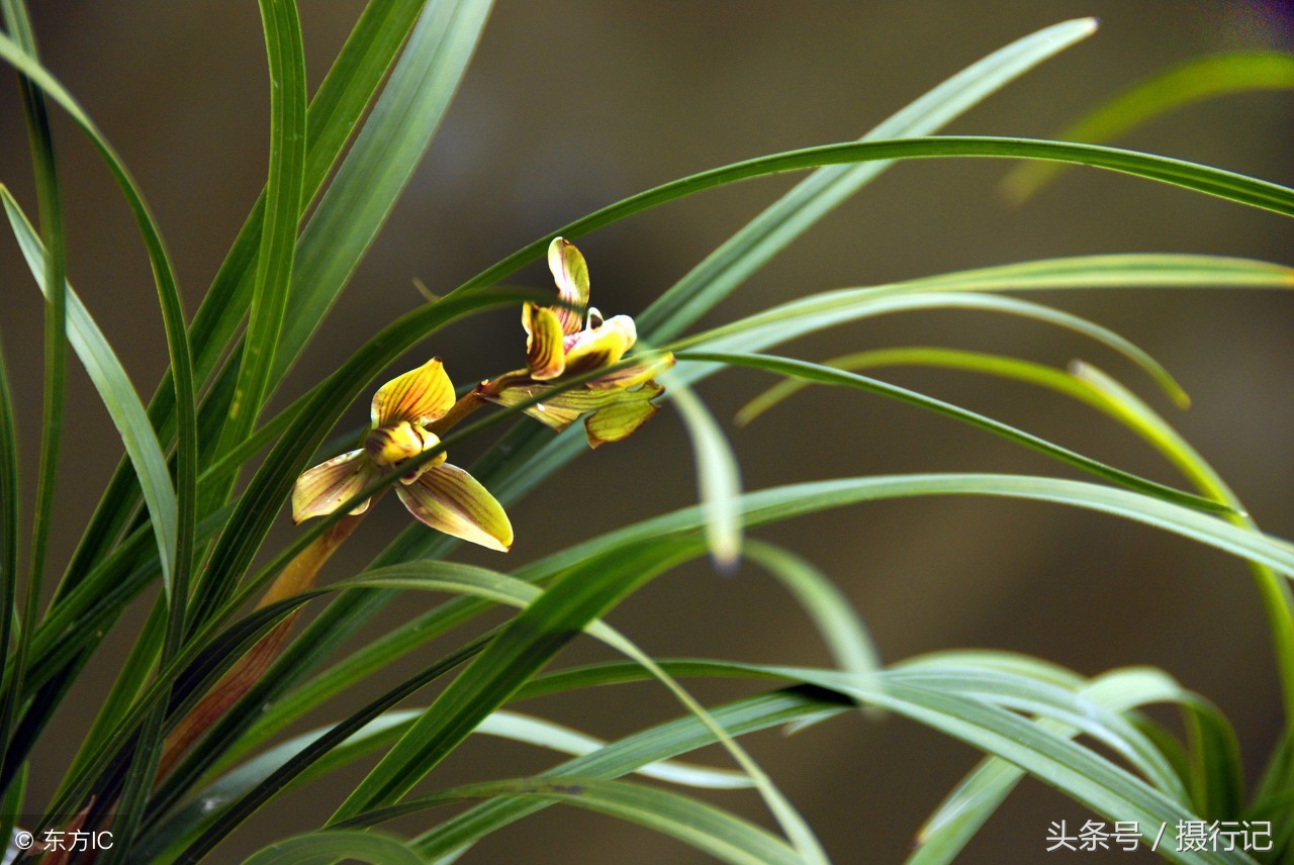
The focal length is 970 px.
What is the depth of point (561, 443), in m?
0.285
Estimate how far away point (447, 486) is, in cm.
21.1
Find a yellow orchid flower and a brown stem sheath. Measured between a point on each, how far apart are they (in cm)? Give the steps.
Yellow orchid flower: pixel (398, 447), depth ≈ 20.6 cm
Brown stem sheath: pixel (263, 649), depth ≈ 22.2 cm
Gap across the image ≈ 5.8 cm
Depth gap = 22.2 - 20.6 = 1.6 cm
Straight-line distance = sqrt(gap across the image^2 + depth gap^2) = sqrt(5.8^2 + 1.6^2) = 6.0 cm
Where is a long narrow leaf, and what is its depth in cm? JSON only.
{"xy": [957, 414], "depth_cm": 20.2}
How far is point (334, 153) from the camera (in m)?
0.237
